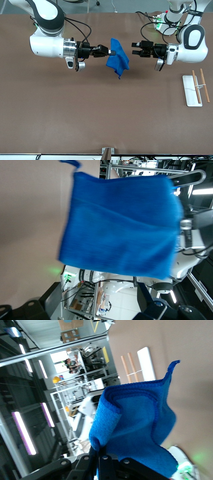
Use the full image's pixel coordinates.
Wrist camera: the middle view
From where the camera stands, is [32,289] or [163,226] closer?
[163,226]

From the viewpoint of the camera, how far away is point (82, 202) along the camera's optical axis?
0.531 feet

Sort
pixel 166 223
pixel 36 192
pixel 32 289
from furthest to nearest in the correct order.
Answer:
1. pixel 32 289
2. pixel 36 192
3. pixel 166 223

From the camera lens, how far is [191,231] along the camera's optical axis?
275 mm

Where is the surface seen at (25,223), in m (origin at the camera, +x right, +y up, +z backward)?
(-0.312, 0.070, -0.488)

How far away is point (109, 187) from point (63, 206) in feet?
2.101

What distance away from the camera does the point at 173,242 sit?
0.511 ft

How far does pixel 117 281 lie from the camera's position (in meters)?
0.790

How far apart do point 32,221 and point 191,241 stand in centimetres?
55.1

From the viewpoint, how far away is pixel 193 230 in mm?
274

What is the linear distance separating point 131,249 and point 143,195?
6.9cm

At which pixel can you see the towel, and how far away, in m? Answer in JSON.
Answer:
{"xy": [119, 223], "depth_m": 0.158}

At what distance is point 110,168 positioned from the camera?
166.6cm

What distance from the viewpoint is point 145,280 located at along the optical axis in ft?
2.354

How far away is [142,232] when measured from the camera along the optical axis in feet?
0.513

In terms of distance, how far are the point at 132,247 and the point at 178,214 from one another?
0.221 feet

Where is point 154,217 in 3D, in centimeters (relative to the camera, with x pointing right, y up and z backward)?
(5.7, 2.9, -15.6)
